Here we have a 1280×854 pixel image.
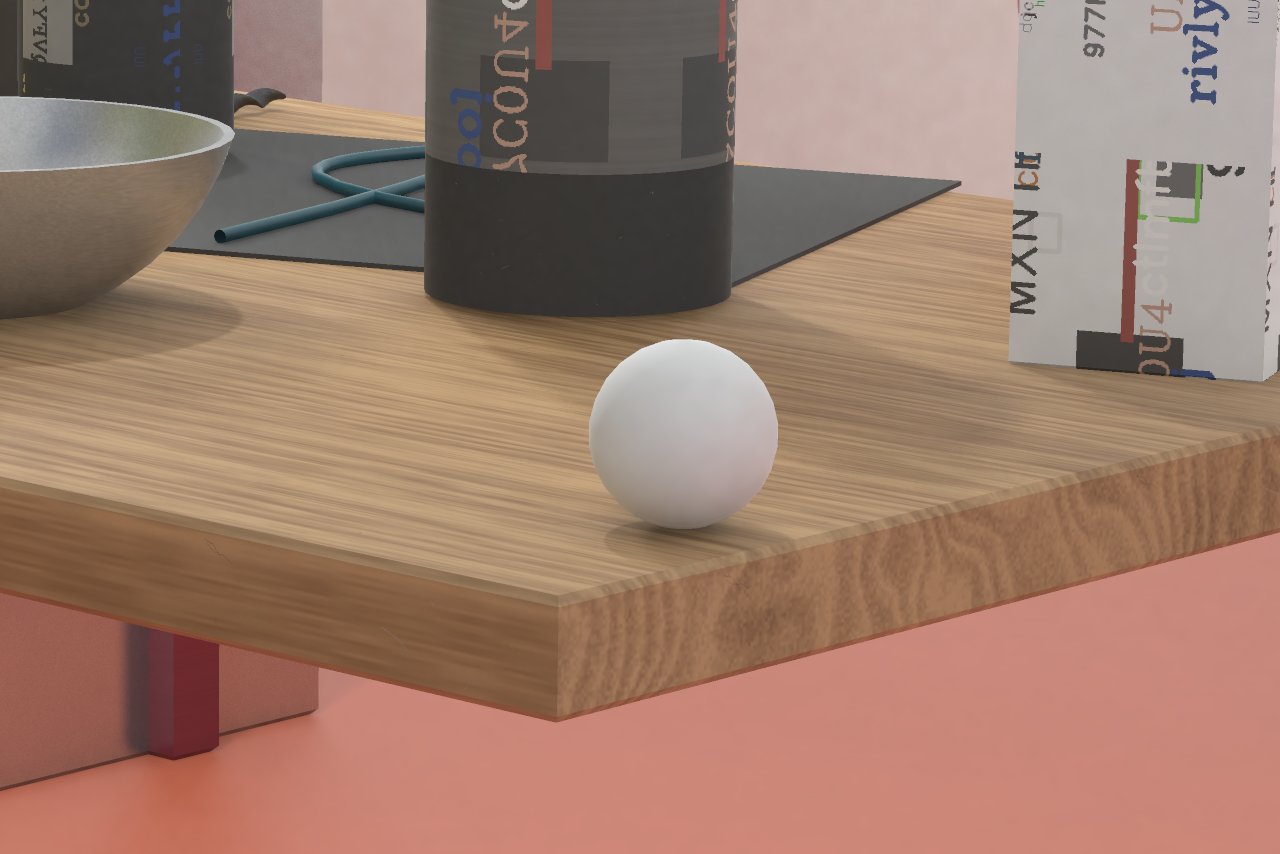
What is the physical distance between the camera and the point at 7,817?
3511 millimetres

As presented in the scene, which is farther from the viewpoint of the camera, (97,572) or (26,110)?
(26,110)

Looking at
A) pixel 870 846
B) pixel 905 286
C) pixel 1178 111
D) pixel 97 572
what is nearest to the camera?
pixel 97 572

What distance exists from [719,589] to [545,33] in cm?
31.8

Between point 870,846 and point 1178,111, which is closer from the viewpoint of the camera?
point 1178,111

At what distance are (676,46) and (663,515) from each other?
29.9 centimetres

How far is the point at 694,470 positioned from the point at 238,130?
26.06 inches

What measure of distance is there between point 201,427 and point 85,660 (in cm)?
226.7

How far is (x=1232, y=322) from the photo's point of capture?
144.6cm

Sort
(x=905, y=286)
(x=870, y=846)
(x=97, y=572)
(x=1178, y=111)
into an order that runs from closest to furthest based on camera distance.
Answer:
(x=97, y=572) → (x=1178, y=111) → (x=905, y=286) → (x=870, y=846)

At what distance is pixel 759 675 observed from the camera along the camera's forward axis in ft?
12.87

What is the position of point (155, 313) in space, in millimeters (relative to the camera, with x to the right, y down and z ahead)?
(-135, -32, 1523)

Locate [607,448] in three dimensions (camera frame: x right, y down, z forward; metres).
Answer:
(-0.007, 0.005, 1.242)

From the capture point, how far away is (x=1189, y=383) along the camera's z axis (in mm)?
1446

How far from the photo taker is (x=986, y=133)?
5.17 meters

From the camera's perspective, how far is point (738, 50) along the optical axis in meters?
5.19

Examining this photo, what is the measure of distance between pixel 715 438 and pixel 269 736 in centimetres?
251.6

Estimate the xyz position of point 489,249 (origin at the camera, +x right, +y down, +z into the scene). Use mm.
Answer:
(-42, -50, 1524)

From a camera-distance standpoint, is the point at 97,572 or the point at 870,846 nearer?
the point at 97,572

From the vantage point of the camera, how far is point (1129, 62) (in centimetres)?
144.3

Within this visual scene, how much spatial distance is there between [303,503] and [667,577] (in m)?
0.11

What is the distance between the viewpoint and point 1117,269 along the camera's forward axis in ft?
4.77

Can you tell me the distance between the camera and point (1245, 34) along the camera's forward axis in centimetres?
143.1
